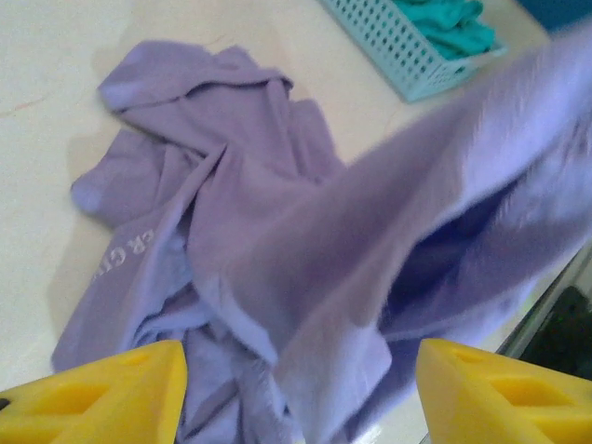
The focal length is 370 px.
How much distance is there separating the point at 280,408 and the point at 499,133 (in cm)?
23.8

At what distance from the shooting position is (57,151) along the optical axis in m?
0.303

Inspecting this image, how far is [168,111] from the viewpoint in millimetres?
343

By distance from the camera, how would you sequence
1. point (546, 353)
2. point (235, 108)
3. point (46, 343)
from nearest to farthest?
point (46, 343) → point (235, 108) → point (546, 353)

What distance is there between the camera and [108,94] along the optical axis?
330mm

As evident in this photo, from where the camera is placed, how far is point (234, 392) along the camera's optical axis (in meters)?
0.253

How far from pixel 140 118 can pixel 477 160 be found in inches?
12.55

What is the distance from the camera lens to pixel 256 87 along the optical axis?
0.380 meters

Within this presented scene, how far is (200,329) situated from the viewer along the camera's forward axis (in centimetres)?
26.0

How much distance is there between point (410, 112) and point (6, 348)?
21.05 inches

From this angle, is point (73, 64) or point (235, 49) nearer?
point (73, 64)

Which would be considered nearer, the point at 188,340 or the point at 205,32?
the point at 188,340

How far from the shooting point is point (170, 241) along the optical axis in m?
0.252

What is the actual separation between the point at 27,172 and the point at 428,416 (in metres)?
0.326

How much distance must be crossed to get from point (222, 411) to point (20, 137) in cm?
26.9

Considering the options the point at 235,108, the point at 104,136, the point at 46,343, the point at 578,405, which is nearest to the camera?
the point at 578,405

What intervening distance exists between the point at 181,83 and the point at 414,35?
330 mm

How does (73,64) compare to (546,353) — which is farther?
(546,353)

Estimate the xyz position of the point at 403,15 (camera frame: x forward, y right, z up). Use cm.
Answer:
(49.7, 14.7, 28.3)

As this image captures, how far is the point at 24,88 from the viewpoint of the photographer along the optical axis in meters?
0.318

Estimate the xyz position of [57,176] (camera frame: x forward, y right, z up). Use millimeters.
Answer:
(293, -193, 37)

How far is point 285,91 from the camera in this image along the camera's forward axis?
0.407 meters

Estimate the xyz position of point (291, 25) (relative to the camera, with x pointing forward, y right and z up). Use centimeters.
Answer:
(52.9, -0.6, 28.5)
